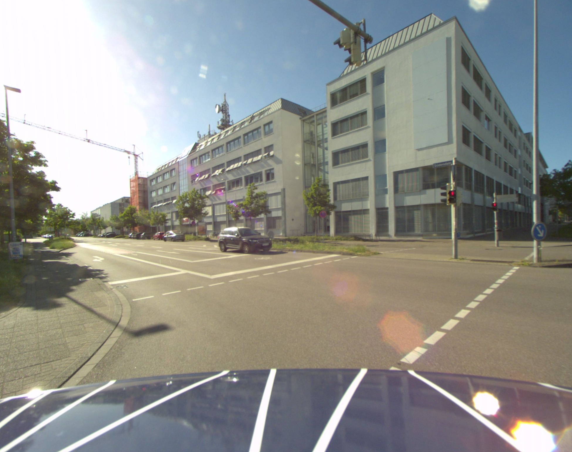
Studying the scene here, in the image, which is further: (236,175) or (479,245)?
(236,175)

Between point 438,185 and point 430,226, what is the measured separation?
6593 mm

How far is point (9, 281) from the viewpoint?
8318 mm

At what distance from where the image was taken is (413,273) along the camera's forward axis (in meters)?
9.37

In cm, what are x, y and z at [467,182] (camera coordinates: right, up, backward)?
(1724, 415, -2650)

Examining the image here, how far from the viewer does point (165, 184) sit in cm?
7164

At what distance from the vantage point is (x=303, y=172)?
4173 cm

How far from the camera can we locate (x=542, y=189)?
96.6ft

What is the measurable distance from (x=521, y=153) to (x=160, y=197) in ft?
274

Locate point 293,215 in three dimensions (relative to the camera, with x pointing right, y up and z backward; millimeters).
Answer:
(1040, 1446, -39982)

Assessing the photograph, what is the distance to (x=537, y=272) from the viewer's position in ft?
28.9

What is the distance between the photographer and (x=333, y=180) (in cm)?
3259

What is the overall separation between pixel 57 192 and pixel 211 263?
464 inches

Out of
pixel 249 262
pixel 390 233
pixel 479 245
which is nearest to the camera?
pixel 249 262

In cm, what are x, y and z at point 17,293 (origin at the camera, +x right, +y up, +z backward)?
(-781, -196, -734)

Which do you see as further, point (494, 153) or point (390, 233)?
point (494, 153)

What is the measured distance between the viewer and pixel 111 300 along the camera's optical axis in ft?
22.9

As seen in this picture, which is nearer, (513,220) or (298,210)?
(298,210)

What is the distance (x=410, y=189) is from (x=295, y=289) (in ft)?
74.8

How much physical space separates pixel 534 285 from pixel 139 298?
10.5 metres

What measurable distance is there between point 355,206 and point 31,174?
91.1 ft

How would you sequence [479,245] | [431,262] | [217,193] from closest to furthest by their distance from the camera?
[431,262] → [479,245] → [217,193]

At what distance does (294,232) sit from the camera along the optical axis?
3995 centimetres
